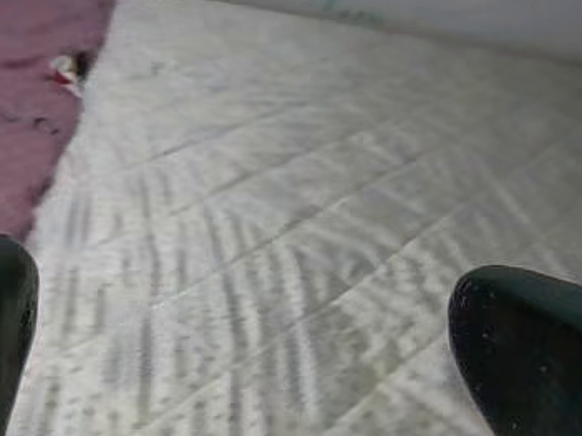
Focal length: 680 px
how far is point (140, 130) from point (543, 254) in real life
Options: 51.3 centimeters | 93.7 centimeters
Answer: 51.3 centimeters
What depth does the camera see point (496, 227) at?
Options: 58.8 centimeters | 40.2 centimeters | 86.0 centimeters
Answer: 86.0 centimeters
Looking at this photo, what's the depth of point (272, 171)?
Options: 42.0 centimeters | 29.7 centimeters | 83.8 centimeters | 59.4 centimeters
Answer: 83.8 centimeters
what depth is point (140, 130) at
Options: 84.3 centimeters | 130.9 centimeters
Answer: 84.3 centimeters
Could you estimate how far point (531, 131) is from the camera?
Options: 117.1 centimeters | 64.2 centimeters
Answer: 117.1 centimeters
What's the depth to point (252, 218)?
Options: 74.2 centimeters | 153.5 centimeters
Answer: 74.2 centimeters
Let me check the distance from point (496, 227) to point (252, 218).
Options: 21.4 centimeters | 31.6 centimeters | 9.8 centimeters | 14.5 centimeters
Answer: 31.6 centimeters
